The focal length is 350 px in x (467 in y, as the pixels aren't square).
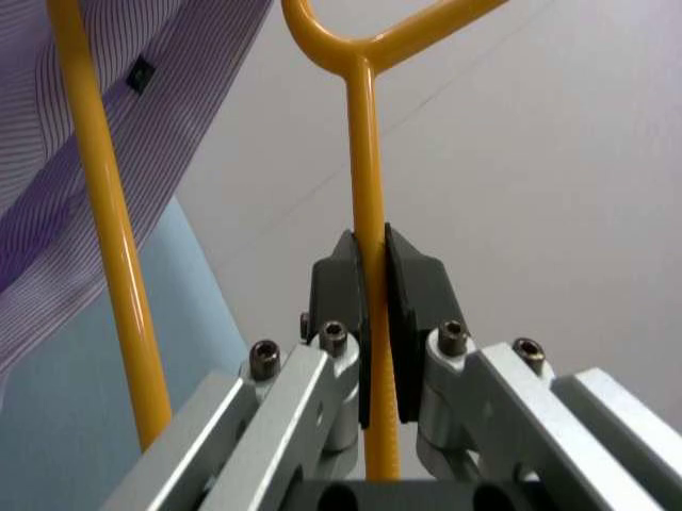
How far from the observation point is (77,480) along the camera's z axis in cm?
44.3

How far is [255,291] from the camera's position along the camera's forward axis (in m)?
0.607

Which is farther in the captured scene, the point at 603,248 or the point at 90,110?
the point at 603,248

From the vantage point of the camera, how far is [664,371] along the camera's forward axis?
23.58 inches

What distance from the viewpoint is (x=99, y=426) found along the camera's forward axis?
0.455 metres

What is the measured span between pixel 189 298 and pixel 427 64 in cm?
54.0

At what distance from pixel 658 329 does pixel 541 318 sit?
20.8 centimetres

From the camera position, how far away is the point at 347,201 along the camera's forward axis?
64.3 cm

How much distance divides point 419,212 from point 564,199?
0.274 metres

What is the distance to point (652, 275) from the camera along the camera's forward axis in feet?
2.041

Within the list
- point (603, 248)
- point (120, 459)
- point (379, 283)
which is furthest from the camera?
point (603, 248)

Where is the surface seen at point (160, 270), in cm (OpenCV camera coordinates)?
(-25.9, 1.4, 50.1)

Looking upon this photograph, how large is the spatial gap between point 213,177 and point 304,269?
0.213 m

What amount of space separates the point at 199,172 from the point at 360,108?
1.895 ft

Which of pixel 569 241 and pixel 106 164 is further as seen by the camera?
pixel 569 241

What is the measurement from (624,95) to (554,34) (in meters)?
0.160

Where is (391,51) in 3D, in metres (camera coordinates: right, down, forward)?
(0.021, -0.061, 0.135)

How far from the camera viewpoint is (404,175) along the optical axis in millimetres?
641

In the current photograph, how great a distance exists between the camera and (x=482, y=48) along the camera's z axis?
0.671m

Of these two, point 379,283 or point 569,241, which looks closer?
point 379,283

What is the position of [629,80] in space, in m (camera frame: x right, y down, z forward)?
(0.569, -0.260, 0.668)

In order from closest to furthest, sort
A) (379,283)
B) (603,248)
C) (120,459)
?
(379,283) → (120,459) → (603,248)

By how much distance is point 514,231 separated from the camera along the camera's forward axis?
63.2 cm
